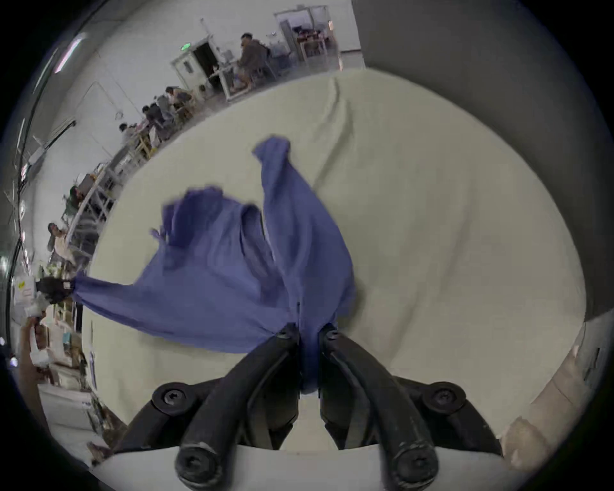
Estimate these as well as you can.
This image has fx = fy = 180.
the surface at (310, 164)–the surface at (327, 151) distance - 1.9 inches
the surface at (326, 196) distance from viewpoint - 10.6 inches
the surface at (242, 265) ↔ the surface at (441, 285) distance - 9.0 inches
nearer to lens (the surface at (441, 285) / the surface at (310, 164)) - the surface at (441, 285)
the surface at (327, 151) distance to camera - 12.7 inches
farther one between the surface at (223, 110) and the surface at (454, 233) - the surface at (223, 110)
the surface at (242, 265) z distance from camera - 7.3 inches
